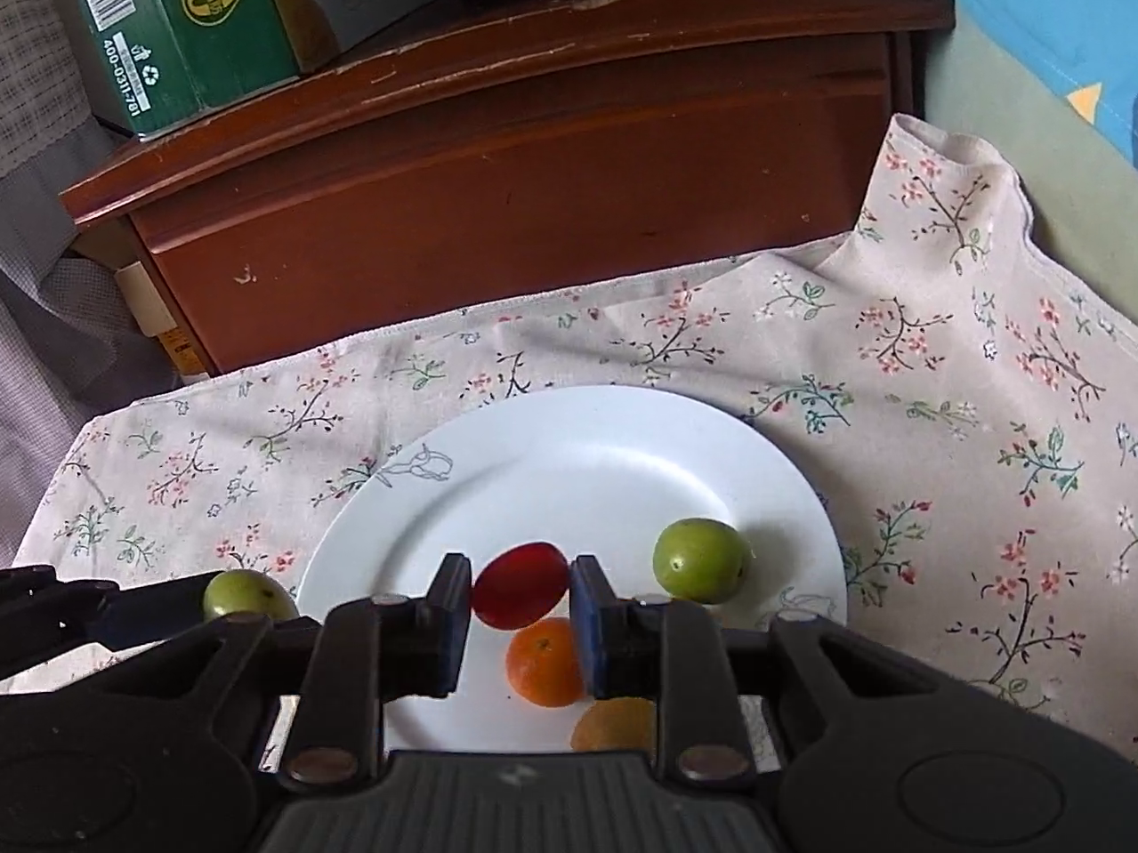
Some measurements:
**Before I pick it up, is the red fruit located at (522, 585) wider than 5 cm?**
No

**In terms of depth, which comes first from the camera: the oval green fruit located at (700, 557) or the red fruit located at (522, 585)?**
The red fruit

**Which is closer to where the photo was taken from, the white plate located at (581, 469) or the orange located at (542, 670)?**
The orange

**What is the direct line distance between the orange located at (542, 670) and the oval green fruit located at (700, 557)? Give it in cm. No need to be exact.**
6 cm

